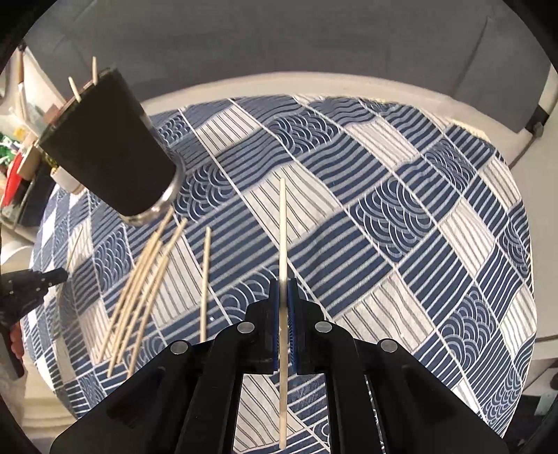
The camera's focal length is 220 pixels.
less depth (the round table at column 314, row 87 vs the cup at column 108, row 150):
the cup
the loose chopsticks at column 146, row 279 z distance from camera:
20 cm
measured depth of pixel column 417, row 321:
15 cm
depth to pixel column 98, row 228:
24 cm
